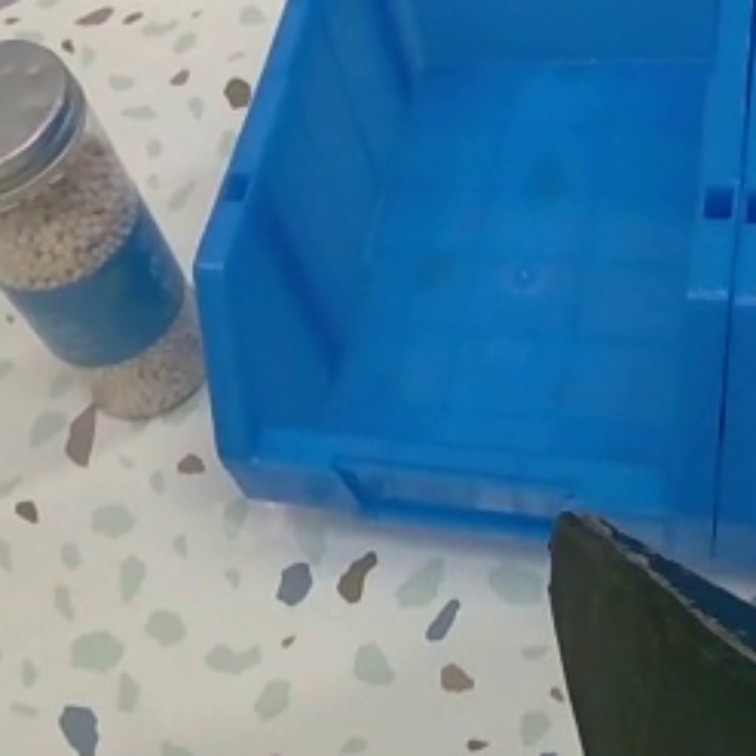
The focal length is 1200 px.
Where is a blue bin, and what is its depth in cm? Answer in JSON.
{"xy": [463, 270], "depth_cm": 46.0}
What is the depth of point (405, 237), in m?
0.477
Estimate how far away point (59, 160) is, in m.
0.365
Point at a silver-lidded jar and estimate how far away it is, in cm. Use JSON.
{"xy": [7, 145], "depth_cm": 35.6}
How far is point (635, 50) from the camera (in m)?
0.485
